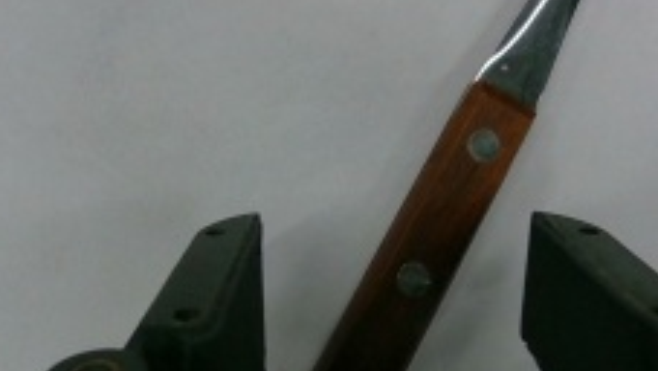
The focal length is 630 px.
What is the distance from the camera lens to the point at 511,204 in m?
0.120

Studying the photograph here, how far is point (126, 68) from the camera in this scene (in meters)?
0.121

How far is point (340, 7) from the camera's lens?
12.1 cm

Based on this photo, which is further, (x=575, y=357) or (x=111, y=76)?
(x=111, y=76)

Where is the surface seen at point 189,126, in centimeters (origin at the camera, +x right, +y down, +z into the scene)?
(-2.6, -1.1, 12.1)

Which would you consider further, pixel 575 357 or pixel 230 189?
pixel 230 189

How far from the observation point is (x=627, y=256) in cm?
8.1

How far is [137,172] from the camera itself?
0.396 feet

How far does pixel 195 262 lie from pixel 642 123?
0.089 m

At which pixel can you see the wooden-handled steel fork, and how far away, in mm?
(424,262), 113 mm

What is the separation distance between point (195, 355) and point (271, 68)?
68 mm

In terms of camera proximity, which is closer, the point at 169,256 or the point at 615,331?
the point at 615,331

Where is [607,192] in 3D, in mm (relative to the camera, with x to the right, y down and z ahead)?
(54, 1, 120)

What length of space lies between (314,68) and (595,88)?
0.178 feet

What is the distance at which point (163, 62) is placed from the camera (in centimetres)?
12.1

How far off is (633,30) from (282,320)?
0.287ft

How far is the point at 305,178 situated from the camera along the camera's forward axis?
121mm

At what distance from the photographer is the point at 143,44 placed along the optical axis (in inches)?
4.76
